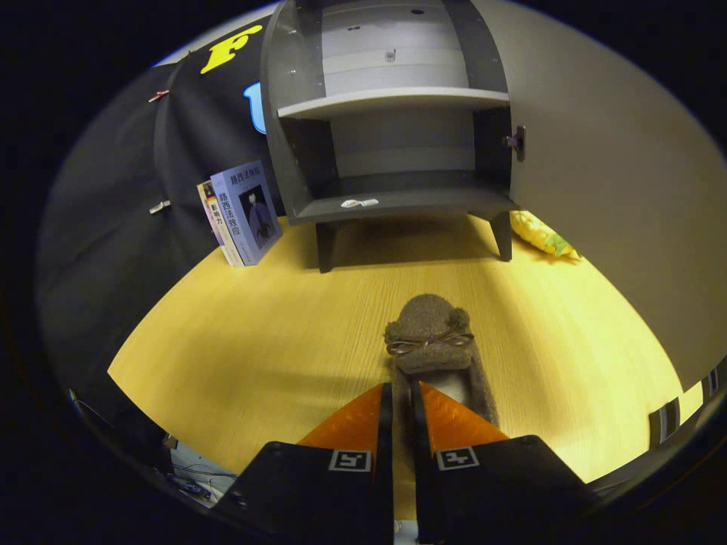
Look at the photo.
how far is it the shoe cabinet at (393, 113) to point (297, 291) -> 49.2cm.
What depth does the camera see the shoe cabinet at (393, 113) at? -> 46.3cm.
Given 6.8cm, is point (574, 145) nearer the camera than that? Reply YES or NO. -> NO.
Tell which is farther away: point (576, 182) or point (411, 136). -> Point (411, 136).
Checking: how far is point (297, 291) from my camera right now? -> 40.7cm.
